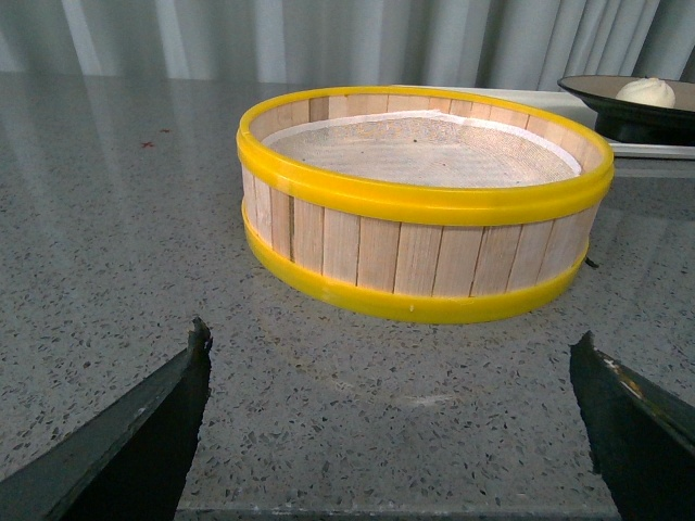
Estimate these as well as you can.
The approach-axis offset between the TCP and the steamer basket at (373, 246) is 9 centimetres.
